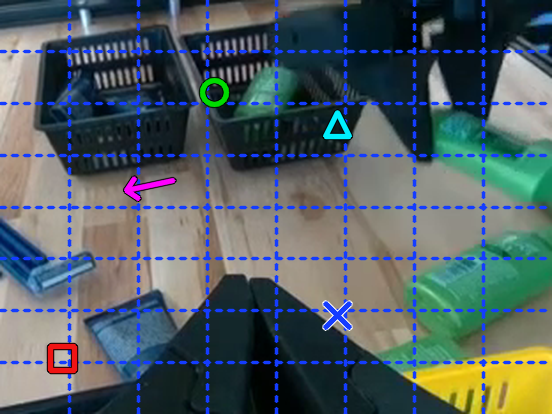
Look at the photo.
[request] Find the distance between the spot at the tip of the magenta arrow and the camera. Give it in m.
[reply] 0.403 meters.
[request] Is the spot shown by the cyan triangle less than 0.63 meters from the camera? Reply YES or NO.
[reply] YES.
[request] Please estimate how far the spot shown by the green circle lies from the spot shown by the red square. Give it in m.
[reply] 0.285 meters.
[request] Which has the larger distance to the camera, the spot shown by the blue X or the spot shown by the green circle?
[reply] The spot shown by the green circle.
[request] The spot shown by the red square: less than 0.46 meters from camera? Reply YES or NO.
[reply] YES.
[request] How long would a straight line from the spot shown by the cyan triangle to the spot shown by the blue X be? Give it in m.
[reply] 0.148 meters.
